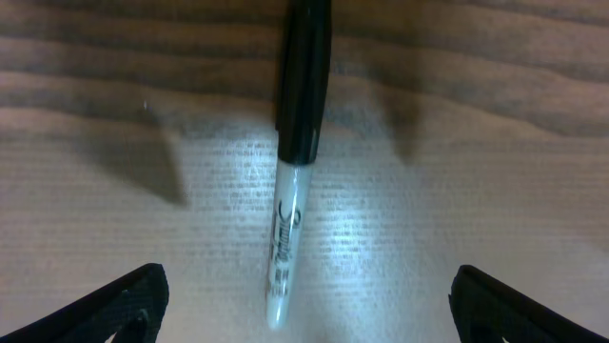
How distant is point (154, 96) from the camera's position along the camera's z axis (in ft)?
0.325

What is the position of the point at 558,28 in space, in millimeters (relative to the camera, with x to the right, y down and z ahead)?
(82, -47, 99)

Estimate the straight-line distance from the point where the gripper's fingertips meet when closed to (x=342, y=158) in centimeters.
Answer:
4.6

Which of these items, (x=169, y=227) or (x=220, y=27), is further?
(x=169, y=227)

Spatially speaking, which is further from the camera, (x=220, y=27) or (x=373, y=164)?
(x=373, y=164)

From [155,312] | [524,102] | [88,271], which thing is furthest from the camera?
[88,271]

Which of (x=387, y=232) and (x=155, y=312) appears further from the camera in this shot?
(x=387, y=232)

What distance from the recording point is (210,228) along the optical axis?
0.125 m

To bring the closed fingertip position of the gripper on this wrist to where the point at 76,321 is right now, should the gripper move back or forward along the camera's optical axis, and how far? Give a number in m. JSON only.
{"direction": "back", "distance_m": 0.034}

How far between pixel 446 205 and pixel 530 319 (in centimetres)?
6.9

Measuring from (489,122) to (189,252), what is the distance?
0.129 m

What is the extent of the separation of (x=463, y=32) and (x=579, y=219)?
0.351 feet

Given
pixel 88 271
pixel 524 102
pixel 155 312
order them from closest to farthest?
pixel 155 312
pixel 524 102
pixel 88 271

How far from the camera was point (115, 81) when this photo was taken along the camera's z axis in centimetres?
9.6

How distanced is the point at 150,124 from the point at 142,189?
0.087ft

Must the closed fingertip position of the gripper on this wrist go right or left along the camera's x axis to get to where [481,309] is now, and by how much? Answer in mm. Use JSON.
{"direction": "right", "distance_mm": 47}

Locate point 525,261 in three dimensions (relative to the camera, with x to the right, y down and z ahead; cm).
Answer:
(10.6, 4.3, 14.8)

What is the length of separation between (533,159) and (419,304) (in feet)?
0.285

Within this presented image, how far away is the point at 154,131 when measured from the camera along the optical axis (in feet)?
0.343

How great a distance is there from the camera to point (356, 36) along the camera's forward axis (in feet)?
0.312

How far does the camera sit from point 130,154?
10.8 centimetres

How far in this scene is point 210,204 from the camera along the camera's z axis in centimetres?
12.0

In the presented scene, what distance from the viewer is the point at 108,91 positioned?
0.097m

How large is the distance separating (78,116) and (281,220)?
0.076 metres

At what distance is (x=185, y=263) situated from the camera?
0.133m

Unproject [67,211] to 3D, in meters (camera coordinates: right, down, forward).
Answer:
(-0.091, 0.015, 0.116)

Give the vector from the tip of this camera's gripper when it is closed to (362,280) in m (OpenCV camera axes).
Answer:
(0.027, 0.017, 0.050)
